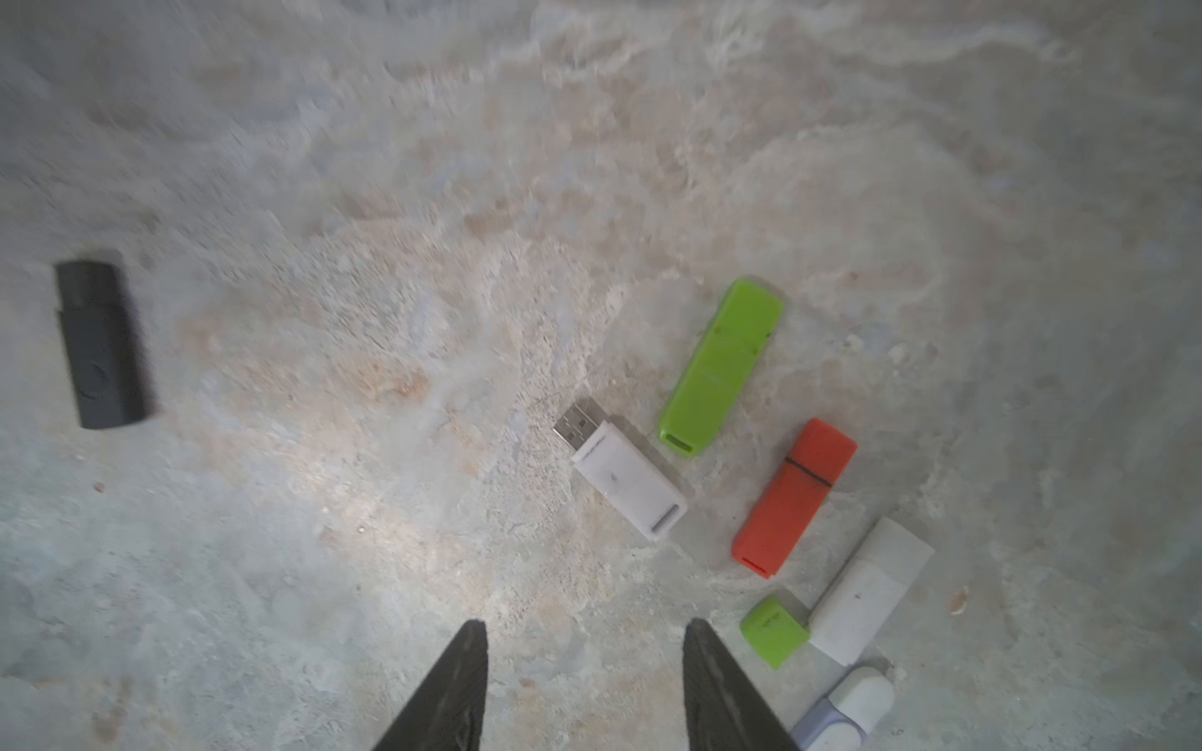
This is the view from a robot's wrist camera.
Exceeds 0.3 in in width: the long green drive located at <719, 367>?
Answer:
yes
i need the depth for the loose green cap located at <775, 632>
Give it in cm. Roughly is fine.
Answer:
around 16 cm
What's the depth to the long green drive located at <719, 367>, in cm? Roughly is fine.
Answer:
around 15 cm
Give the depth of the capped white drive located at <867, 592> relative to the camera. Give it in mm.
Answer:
around 155 mm
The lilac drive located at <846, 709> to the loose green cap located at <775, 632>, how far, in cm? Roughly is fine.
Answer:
around 4 cm
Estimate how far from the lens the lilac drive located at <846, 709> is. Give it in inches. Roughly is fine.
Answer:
around 6 in
